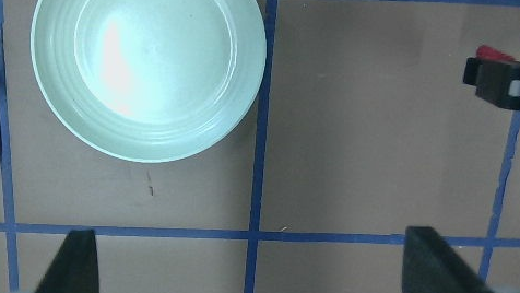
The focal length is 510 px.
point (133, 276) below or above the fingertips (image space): below
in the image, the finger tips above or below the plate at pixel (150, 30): below
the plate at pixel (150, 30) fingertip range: 0.313 m
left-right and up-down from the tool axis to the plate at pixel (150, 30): 0.073 m left and 0.052 m up
